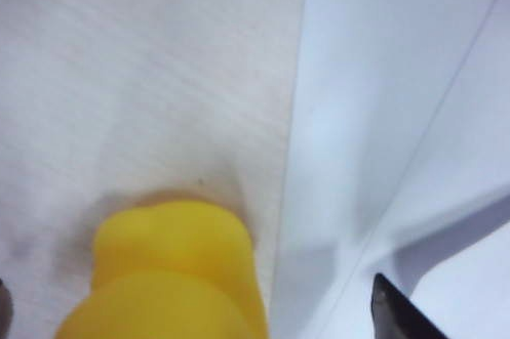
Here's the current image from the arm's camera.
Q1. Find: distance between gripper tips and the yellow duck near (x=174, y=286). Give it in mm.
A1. My estimate: 15 mm.

